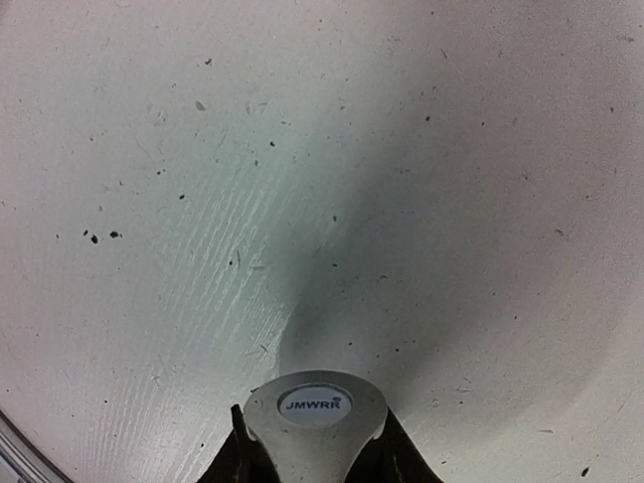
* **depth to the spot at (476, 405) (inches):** 3.7
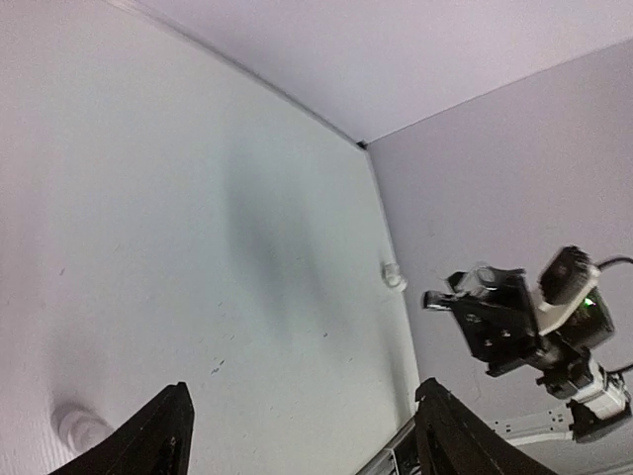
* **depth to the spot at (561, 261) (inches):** 9.9
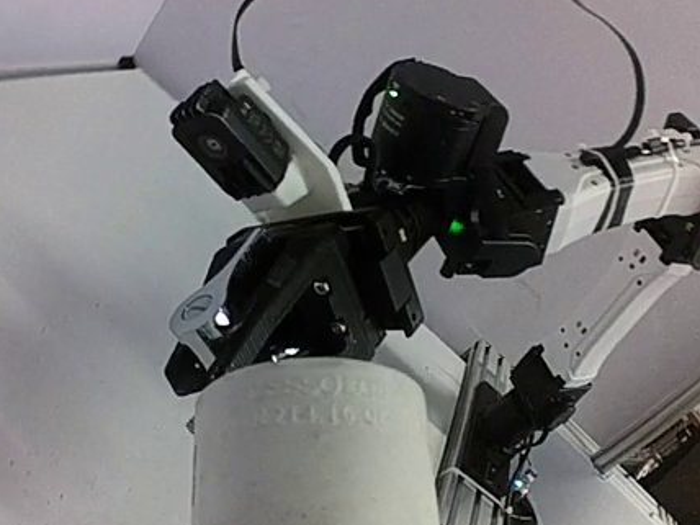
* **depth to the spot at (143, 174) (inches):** 25.1
